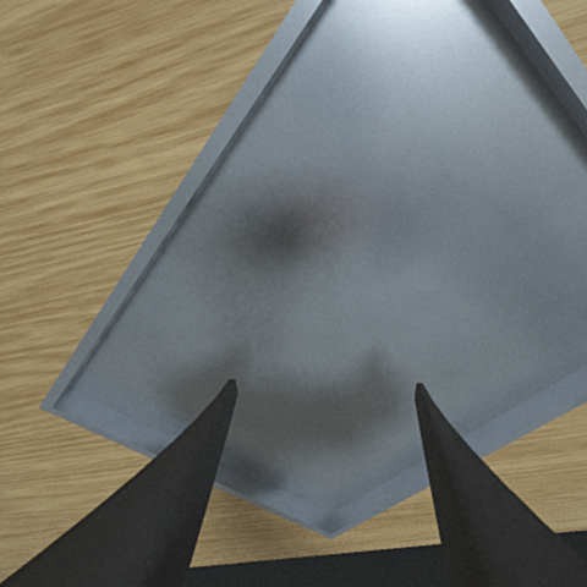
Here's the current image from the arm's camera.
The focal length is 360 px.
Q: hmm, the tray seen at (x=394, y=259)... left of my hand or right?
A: Right.
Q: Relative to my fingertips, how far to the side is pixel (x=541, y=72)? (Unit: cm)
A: Right by 7 centimetres.
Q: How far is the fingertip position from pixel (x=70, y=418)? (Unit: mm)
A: 161 millimetres.
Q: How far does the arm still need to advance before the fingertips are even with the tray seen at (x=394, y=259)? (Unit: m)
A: 0.05 metres.
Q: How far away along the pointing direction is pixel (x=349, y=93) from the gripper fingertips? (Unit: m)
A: 0.05 metres.
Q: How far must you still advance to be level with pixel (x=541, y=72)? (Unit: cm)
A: 5 centimetres.
